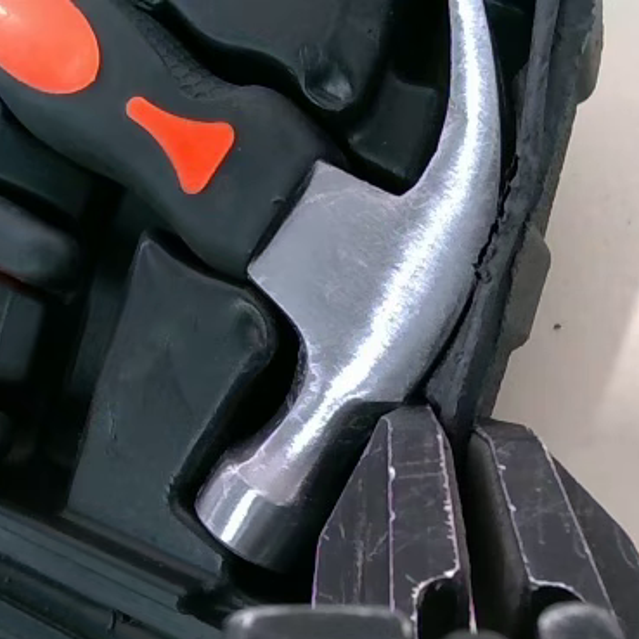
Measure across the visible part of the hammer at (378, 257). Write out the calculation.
True span: about 7.3 cm
Opposite edges: (204, 523), (496, 77)
Span in pixels = sqrt((496 - 204)^2 + (523 - 77)^2) = 533 px
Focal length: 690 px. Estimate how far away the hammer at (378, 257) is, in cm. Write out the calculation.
Distance from the camera = focal length * true span / span in pixels = 690 * 7.3 / 533 = 9.5 cm
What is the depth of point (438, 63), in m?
0.102
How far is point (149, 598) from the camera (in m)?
0.093
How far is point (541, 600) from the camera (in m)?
0.058
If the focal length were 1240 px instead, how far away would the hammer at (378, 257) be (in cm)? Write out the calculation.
Distance from the camera = focal length * true span / span in pixels = 1240 * 7.3 / 533 = 17.0 cm
